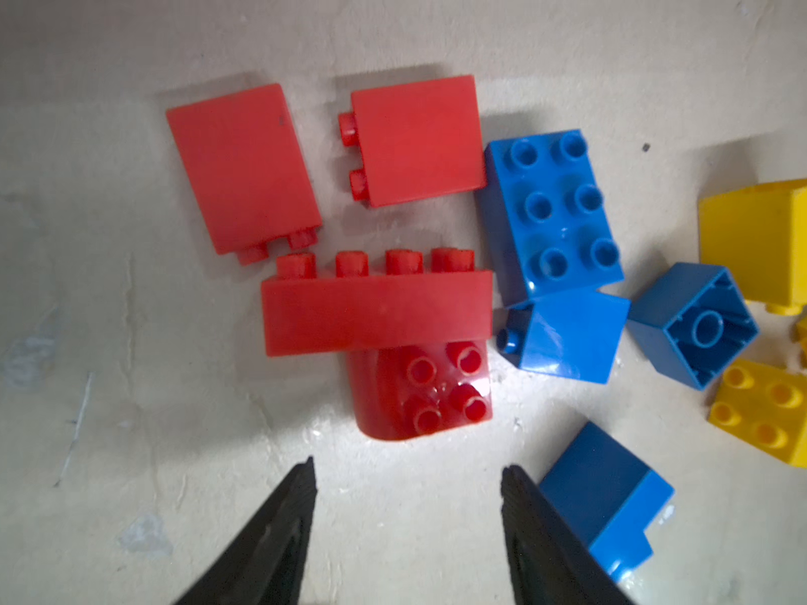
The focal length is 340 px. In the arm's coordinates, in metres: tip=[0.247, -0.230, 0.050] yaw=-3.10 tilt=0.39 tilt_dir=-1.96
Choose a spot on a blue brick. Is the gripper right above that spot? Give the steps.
Blue brick: at (690, 320)
Going straight down, the gripper lands at: (397, 448)
Error right in the image ≈ 0.111 m
Error up in the image ≈ 0.036 m
Image right, in the arm's axes = (cos(yaw), sin(yaw)) = (cos(-3.10), sin(-3.10)) = (-0.999, -0.042)
Image up, in the arm's axes = (-sin(yaw), cos(yaw)) = (0.042, -0.999)
Move = error right * image right + error up * image up = 0.111 * (-0.999, -0.042) + 0.036 * (0.042, -0.999) = (-0.109, -0.041) m
Goal = tip + move = (0.247, -0.230) + (-0.109, -0.041) = (0.138, -0.271) m
Length of the move = sqrt((-0.109)^2 + (-0.041)^2) = 0.116 m
Lined up (within 0.02 m)? 0.116 >= 0.02, so no
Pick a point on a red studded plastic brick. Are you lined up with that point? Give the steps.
Red studded plastic brick: at (233, 133)
Going straight down, the gripper lands at: (397, 448)
Error right in the image ≈ -0.046 m
Error up in the image ≈ 0.092 m
Image right, in the arm's axes = (cos(yaw), sin(yaw)) = (cos(-3.10), sin(-3.10)) = (-0.999, -0.042)
Image up, in the arm's axes = (-sin(yaw), cos(yaw)) = (0.042, -0.999)
Move = error right * image right + error up * image up = -0.046 * (-0.999, -0.042) + 0.092 * (0.042, -0.999) = (0.050, -0.090) m
Goal = tip + move = (0.247, -0.230) + (0.050, -0.090) = (0.297, -0.320) m
Length of the move = sqrt(0.050^2 + (-0.090)^2) = 0.103 m
Lined up (within 0.02 m)? 0.103 >= 0.02, so no
